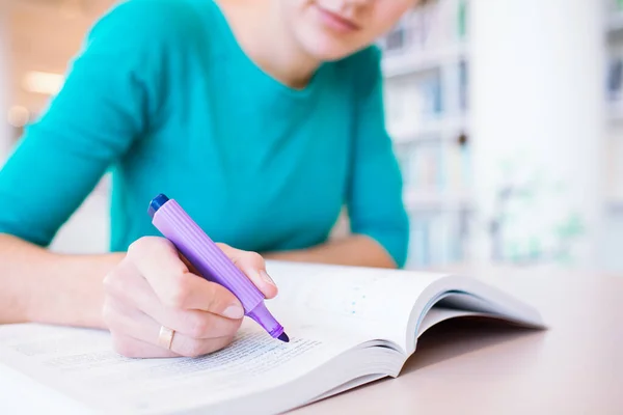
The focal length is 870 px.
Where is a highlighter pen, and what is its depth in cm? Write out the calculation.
Pixel: (211, 260)
Edges: (152, 200), (289, 340)
Size in the image = √((289 - 152)² + (340 - 200)²) = 196 px
Actual size ≈ 12.0 cm
Distance = focal length × actual size / size in the image = 870 × 12.0 / 196 = 53.3 cm
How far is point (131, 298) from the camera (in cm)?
54.4
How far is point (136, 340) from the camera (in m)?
0.547
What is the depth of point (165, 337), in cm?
54.0
